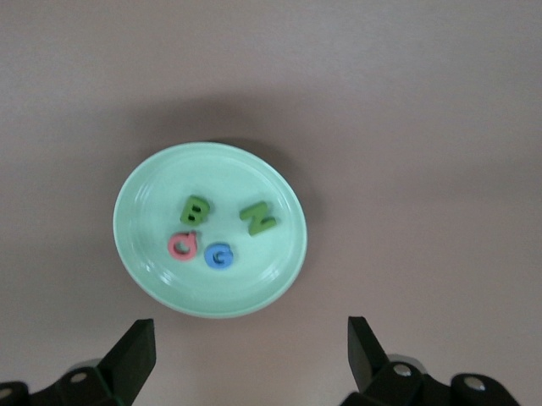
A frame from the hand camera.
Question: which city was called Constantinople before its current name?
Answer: Istanbul

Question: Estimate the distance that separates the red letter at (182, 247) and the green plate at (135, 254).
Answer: 0.050 m

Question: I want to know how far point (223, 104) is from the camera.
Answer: 0.312 m

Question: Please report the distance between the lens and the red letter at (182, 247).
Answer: 0.364 m

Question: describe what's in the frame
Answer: A round mint-green plate holding four colored letters, B, Z, d and G, sits on a plain greyish surface, with two black gripper fingers at the bottom edge.

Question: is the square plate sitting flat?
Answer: The plate is round, not square.

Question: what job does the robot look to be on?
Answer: It's probably picking toy letters from a plate or placing them on it.

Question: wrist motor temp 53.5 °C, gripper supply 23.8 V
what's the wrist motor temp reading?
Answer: The wrist motor is at 53.5 °C.

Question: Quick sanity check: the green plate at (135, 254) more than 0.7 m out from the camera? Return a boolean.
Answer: False

